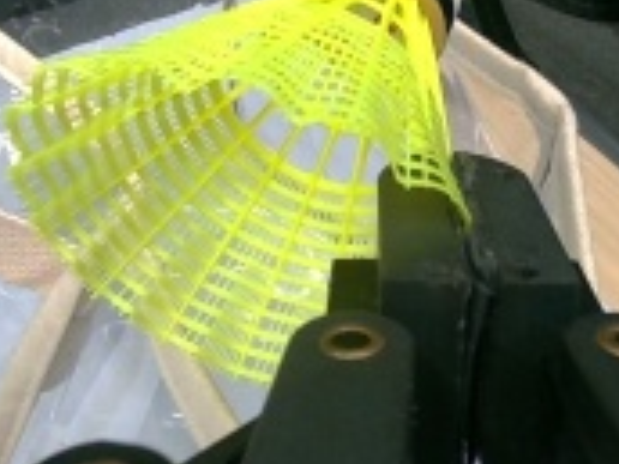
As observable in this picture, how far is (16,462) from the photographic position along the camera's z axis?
21.2 centimetres

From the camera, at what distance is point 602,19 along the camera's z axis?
155.9 centimetres

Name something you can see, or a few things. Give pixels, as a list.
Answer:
- shuttlecock [239, 170]

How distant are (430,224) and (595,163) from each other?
0.416 metres

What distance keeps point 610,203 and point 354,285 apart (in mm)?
404

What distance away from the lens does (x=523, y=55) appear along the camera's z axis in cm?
148.8

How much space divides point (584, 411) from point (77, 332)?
5.98 inches

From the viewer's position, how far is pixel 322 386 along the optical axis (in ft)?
0.220

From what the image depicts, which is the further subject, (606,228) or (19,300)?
(606,228)

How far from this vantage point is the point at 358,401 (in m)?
0.065

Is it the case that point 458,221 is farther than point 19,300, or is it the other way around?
point 19,300

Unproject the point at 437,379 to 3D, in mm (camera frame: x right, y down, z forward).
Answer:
(13, 15, 80)

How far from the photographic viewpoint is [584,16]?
1567 millimetres

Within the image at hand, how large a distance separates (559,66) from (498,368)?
151.6cm

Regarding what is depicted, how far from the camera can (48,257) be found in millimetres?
218

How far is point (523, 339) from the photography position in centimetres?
7.7

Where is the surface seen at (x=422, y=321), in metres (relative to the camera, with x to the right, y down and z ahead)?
(0.012, 0.009, 0.079)
